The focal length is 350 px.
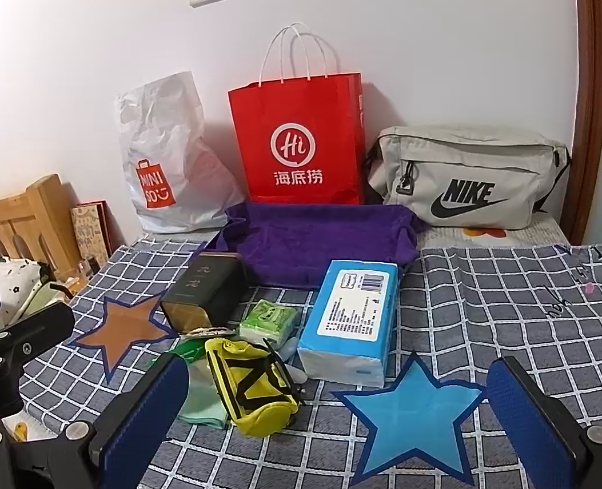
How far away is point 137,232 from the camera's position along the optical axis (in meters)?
1.007

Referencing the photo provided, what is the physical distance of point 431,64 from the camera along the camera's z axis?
0.602 metres

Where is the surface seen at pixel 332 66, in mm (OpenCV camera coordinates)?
(57, -364, 653)

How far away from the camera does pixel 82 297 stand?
22.26 inches

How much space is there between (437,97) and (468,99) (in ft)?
0.215

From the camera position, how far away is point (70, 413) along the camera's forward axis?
351 mm

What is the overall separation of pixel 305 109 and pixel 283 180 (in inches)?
5.82

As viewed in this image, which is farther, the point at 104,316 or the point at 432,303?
the point at 104,316

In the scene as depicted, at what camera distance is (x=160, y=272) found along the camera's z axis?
0.617 m

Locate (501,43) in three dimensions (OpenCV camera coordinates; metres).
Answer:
(0.386, -0.410, 0.536)

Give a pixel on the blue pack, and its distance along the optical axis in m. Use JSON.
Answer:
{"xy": [352, 319], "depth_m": 0.374}

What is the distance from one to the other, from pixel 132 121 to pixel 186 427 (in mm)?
540

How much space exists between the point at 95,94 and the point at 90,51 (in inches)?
5.09

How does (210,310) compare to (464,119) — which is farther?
(464,119)

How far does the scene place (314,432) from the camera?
0.317 metres

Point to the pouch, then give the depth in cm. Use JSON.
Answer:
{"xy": [255, 389], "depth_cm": 32.2}

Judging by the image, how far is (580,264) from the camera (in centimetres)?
44.7

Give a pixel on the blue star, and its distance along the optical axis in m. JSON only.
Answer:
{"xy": [414, 416], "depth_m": 0.311}

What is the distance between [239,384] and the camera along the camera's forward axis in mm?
319

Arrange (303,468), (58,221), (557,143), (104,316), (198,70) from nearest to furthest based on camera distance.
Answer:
(303,468) < (104,316) < (557,143) < (198,70) < (58,221)
